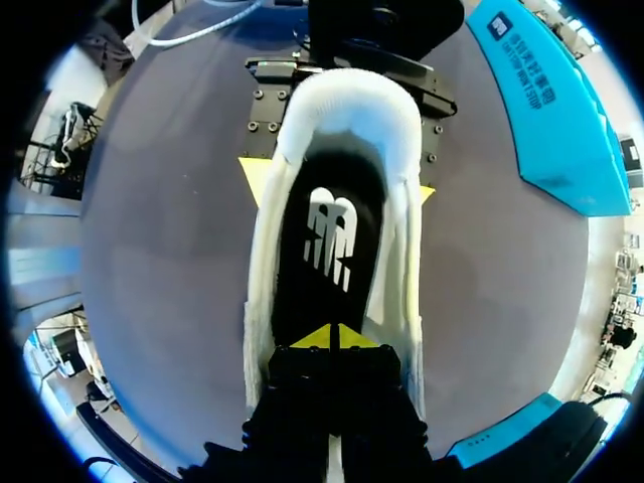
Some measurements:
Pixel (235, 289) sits 16.1 centimetres from the camera.
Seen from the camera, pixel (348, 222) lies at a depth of 12.2 centimetres.
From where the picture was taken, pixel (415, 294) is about 8.8 centimetres away.
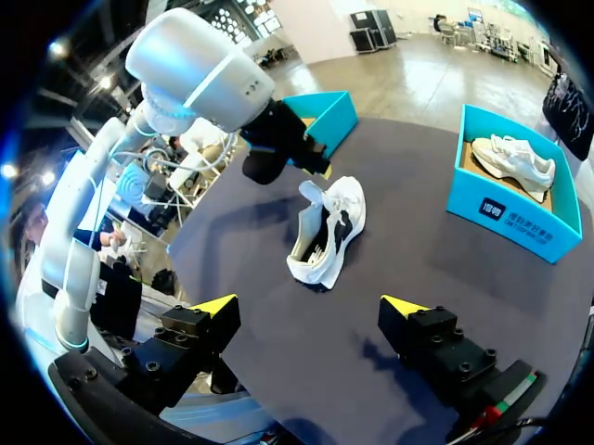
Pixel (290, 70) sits 467.3 centimetres from the camera.
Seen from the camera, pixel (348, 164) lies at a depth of 58.2 centimetres.
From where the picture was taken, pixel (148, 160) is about 218.6 centimetres away.
